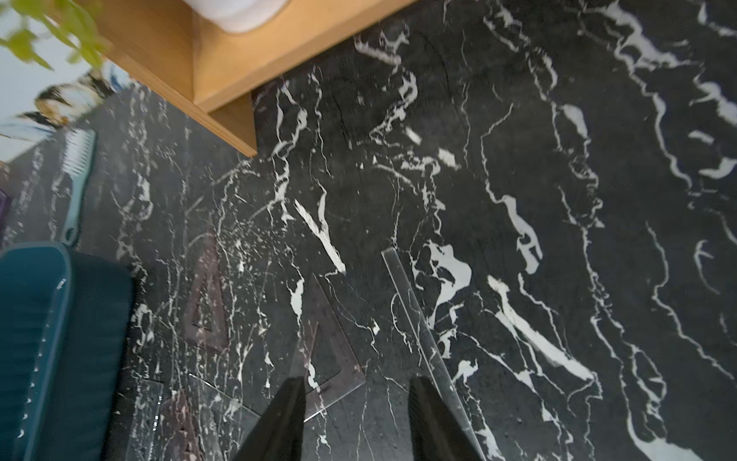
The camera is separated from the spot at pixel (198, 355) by 26.8 cm.
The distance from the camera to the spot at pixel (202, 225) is 30.3 cm.
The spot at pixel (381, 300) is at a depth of 22.3 cm.
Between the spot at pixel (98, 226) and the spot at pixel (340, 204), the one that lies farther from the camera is the spot at pixel (98, 226).
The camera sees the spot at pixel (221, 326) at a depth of 26.6 cm.
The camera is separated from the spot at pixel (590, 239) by 18.8 cm.
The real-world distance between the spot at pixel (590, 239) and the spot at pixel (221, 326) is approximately 30.1 cm.
